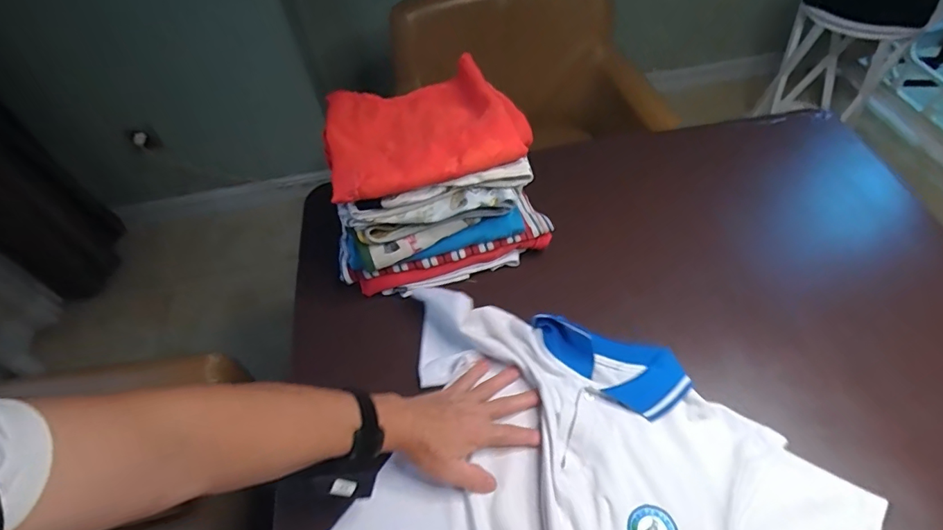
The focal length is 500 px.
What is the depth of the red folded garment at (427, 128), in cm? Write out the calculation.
Edges: (328, 166), (521, 112)
Actual size ~ 26.4 cm
Size in pixels = sqrt((521 - 328)**2 + (166 - 112)**2) = 200 px
Depth = focal length * actual size / size in pixels = 500 * 26.4 / 200 = 66.0 cm
